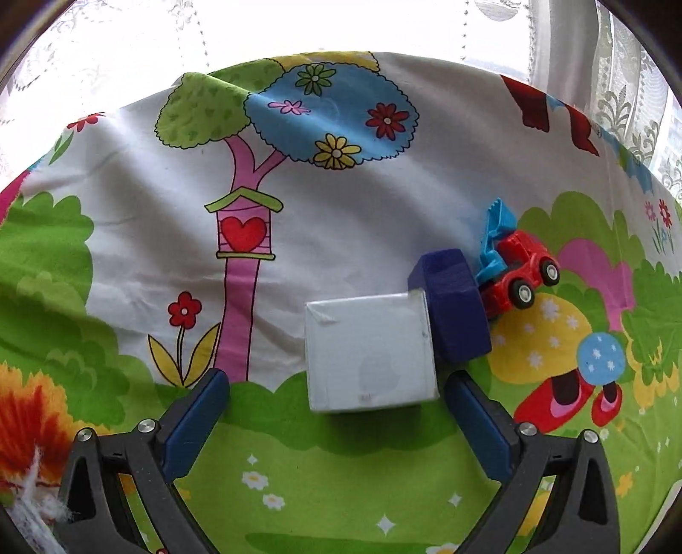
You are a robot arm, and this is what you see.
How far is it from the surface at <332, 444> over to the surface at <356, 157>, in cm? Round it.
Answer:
~14 centimeters
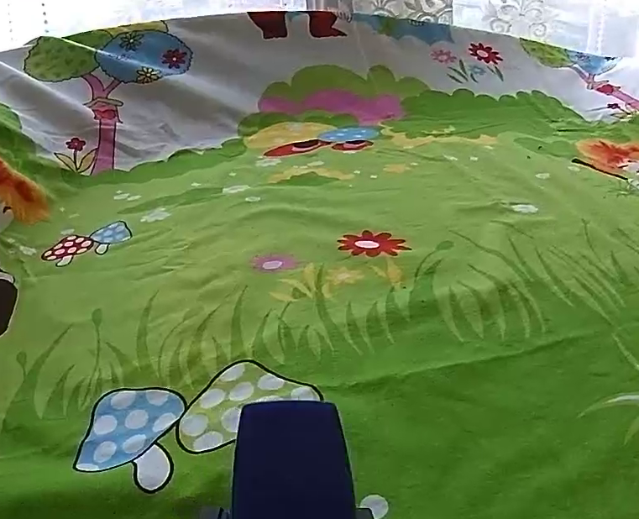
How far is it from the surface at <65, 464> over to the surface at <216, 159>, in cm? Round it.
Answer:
~31 centimeters
